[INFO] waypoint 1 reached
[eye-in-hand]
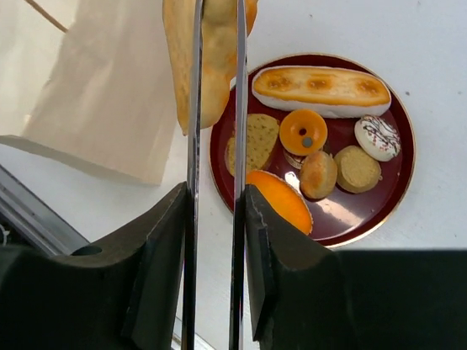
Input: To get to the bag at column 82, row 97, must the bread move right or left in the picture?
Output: left
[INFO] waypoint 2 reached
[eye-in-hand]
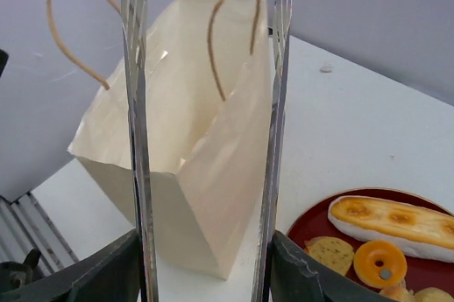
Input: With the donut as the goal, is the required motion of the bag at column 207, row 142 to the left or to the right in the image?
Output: right
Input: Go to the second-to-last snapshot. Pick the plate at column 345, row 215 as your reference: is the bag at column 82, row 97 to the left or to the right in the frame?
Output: left
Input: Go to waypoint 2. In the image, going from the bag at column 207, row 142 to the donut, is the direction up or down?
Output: down
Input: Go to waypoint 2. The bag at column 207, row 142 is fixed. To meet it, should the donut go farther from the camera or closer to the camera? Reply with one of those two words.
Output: closer
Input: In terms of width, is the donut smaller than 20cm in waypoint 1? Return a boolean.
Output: True
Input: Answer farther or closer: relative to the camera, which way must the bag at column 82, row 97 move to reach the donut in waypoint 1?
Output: farther
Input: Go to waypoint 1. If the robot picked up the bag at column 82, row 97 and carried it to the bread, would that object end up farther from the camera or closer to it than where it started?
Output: farther
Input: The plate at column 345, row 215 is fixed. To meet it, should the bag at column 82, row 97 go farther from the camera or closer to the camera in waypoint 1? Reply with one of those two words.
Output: farther
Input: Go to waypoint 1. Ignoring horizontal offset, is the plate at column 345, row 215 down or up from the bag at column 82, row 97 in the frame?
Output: down
